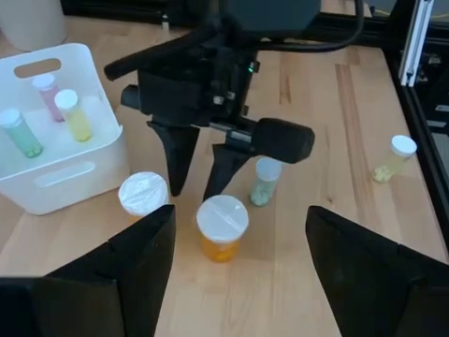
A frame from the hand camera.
> Would cropping away the right half of this picture keep the pale yellow medicine bottle at (402,143) in view? Answer in JSON.
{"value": "no"}
> Suppose the white cap at (222,215) and the pale yellow medicine bottle at (402,143) trade spots. Would the white cap at (222,215) then be the one farther left in the image? Answer in JSON.
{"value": "no"}
> With y measured upward from the image's bottom edge, which of the pale yellow medicine bottle at (402,143) or the white cap at (222,215) comes first when sorting by y descending? Answer in JSON.
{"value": "the pale yellow medicine bottle"}
